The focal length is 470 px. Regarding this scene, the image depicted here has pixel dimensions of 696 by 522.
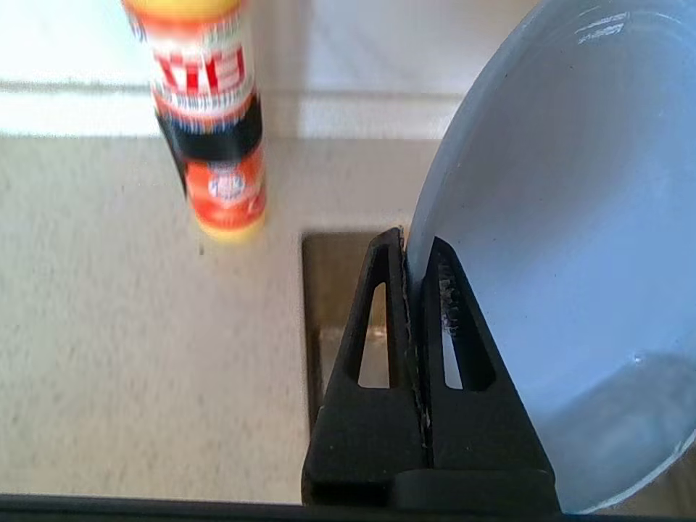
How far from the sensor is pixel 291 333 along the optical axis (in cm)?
33.0

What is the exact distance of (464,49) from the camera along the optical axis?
1.319 ft

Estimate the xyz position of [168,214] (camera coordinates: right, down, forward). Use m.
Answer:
(-0.141, -0.037, 0.375)

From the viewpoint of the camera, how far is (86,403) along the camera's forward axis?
29.6 cm

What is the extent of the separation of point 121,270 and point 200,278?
5.8 centimetres

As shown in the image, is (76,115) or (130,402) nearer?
(130,402)

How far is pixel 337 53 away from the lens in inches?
15.41

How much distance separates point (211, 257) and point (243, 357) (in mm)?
85

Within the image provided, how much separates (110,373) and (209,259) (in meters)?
0.103

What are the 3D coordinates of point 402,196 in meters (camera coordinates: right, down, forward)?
(0.048, -0.056, 0.410)

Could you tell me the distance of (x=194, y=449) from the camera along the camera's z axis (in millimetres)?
288

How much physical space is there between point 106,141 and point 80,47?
7.6 centimetres

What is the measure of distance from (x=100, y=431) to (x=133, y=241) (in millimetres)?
139

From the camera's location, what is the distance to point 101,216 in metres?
0.368

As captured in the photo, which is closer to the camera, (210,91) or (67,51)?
(210,91)

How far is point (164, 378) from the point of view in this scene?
30.7 cm

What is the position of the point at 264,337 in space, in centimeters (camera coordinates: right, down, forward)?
(-5.7, 5.3, 32.6)

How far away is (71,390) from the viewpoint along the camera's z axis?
0.299 m

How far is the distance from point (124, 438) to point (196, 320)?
0.279ft

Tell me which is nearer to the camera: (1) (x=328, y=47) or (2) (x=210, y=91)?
(2) (x=210, y=91)

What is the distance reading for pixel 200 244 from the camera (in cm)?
36.2
